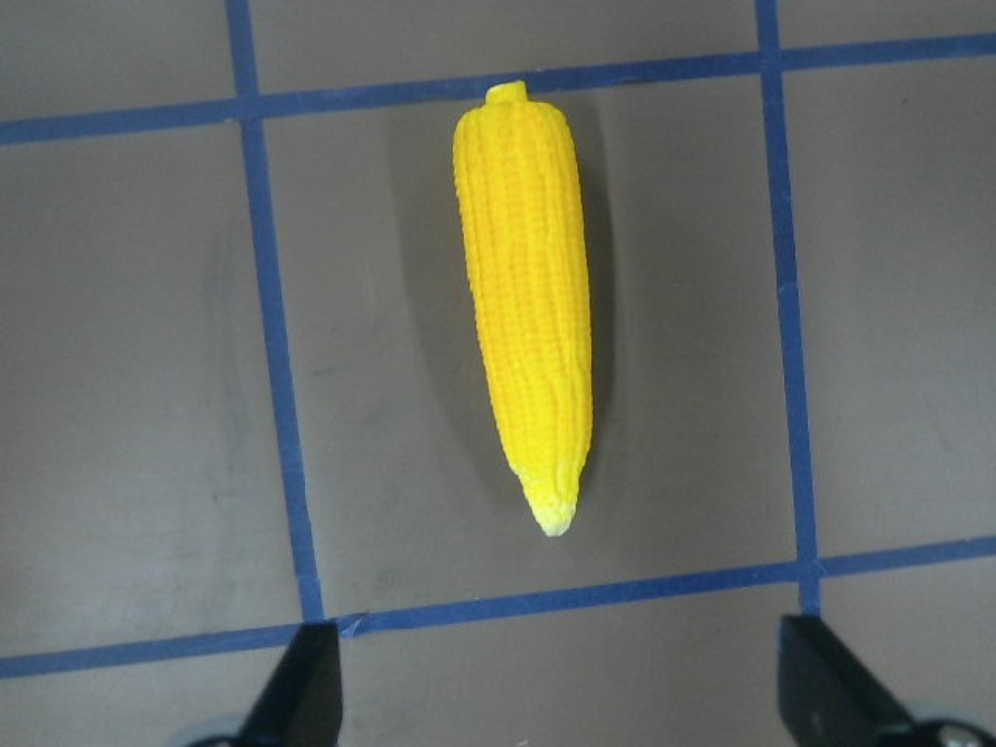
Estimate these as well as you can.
What width must the gripper clear to close on the corn? Use a full sentence.
The corn is approximately 4.9cm in width.
Depth of the corn from the viewer? Use a full sentence.
The camera sees the corn at a depth of 29.1cm.
So how long's the corn? Use a full sentence.
In real life, the corn is about 19.1cm long.
